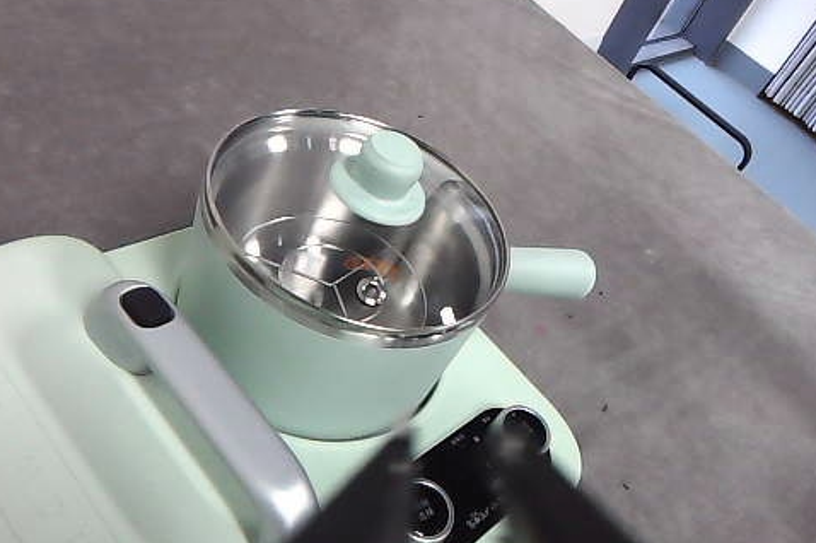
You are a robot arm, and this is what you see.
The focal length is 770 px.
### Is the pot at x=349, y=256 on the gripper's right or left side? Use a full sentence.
To line up with the pot at x=349, y=256, the gripper must shift left.

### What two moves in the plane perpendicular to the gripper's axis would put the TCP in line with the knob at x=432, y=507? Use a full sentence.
The in-plane displacement from the gripper axis to the knob at x=432, y=507 amounts to 0.01 metres left and 0.17 metres down.

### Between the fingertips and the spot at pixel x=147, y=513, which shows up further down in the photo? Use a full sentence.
The spot at pixel x=147, y=513 is further down in the photo.

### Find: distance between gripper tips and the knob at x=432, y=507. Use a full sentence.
The Euclidean distance from the gripper fingertips to the knob at x=432, y=507 is 0.26 metres.

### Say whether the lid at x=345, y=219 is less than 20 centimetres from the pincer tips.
No.

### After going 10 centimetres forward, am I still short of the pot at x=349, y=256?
Yes.

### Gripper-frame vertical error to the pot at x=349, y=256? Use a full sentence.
For the arm to point straight at the pot at x=349, y=256, its up/down shift in the gripper frame is 0.06 metres down.

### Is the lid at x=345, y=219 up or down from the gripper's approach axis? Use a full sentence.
To aim directly at the lid at x=345, y=219, the end effector must shift, in its own frame, down.

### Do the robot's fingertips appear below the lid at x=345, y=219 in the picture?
Yes.

